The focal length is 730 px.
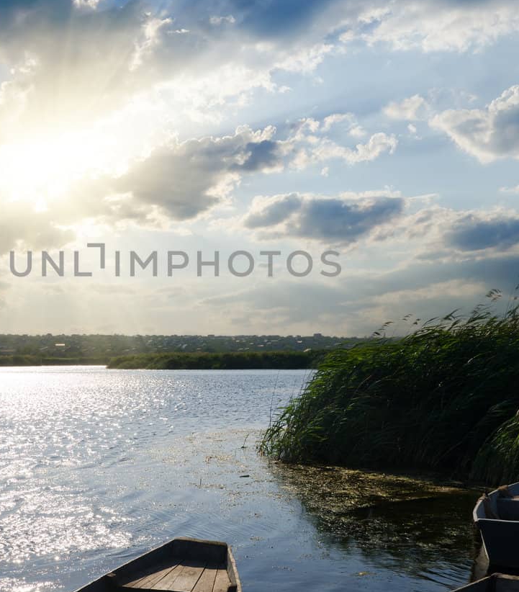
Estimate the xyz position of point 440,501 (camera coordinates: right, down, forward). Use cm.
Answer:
(405, 467, 1759)

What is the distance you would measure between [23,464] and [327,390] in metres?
10.0

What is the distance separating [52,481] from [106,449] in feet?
20.6

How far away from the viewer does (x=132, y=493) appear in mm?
19007

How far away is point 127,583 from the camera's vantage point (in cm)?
903

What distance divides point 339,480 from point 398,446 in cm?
248

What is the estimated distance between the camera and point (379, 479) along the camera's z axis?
2016 cm

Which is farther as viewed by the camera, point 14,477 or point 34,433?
point 34,433

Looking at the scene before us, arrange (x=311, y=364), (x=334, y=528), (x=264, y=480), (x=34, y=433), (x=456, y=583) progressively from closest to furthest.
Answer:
(x=456, y=583) → (x=334, y=528) → (x=264, y=480) → (x=311, y=364) → (x=34, y=433)

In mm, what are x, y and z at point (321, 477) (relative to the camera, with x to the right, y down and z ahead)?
(1615, 4957, 20635)

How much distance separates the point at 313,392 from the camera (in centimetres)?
2365

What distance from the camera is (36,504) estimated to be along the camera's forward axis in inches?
693

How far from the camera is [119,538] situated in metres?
14.8

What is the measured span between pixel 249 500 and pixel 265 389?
43.5 meters

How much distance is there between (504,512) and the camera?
13735 millimetres

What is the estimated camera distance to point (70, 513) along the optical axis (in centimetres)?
1680

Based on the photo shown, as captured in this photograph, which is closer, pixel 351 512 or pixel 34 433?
pixel 351 512

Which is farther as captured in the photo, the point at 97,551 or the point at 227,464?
the point at 227,464

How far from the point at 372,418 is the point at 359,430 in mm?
509

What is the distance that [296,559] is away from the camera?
13.4 m

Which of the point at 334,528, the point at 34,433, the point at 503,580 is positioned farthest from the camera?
the point at 34,433

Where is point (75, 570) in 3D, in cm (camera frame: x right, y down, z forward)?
(-321, 477, 1270)

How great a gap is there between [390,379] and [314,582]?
1070cm
